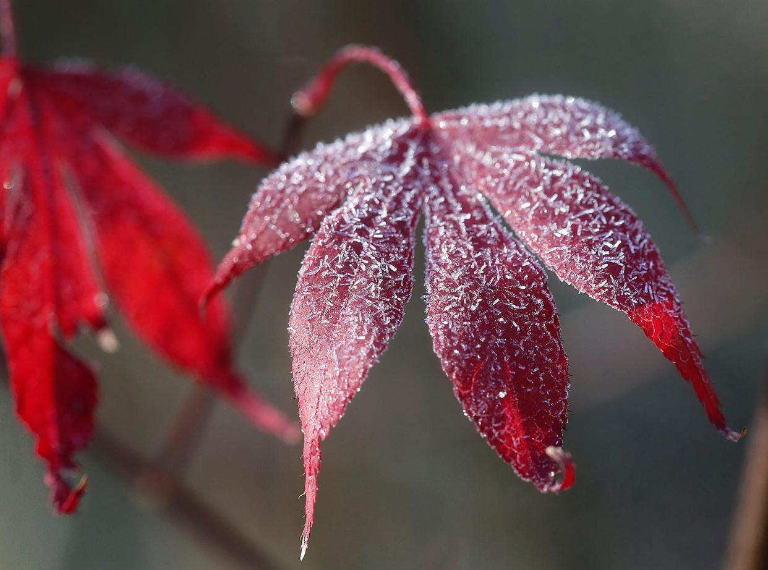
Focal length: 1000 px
Give me the depth of the leaf stem at (339, 63).
100 mm

